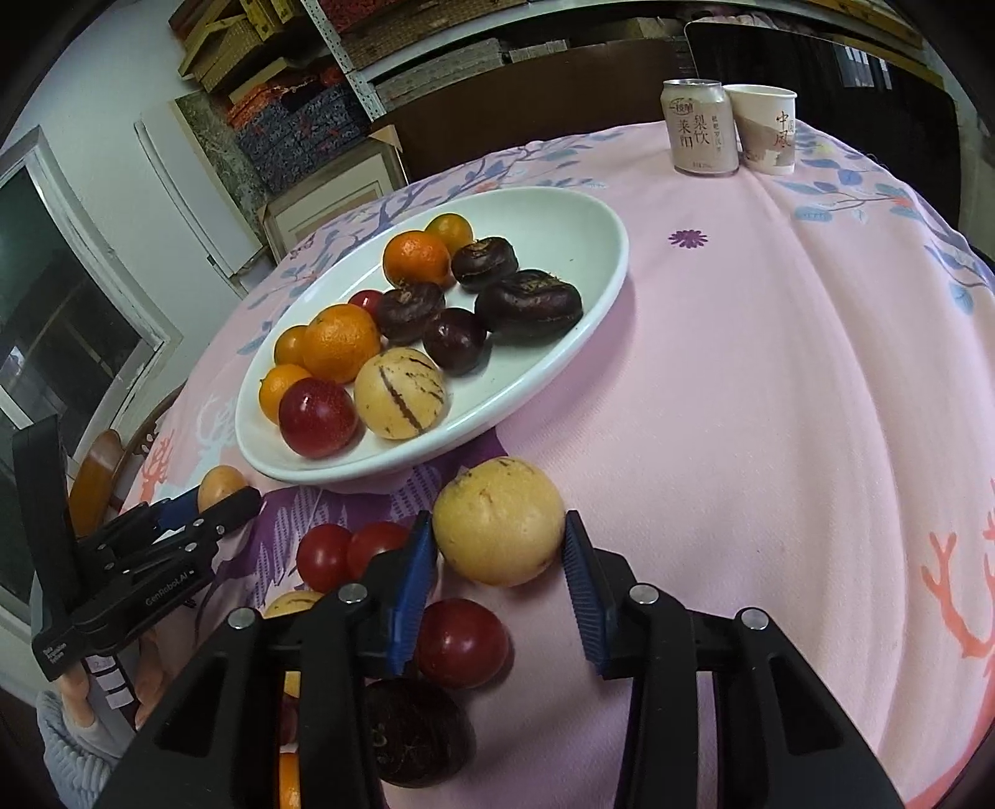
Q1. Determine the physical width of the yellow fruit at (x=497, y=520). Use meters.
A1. 0.041m

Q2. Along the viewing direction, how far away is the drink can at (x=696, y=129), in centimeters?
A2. 21.5cm

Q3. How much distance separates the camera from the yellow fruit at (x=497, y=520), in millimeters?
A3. 105mm

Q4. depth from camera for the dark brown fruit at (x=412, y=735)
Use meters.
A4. 0.083m

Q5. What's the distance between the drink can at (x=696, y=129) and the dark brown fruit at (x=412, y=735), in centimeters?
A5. 40.9cm

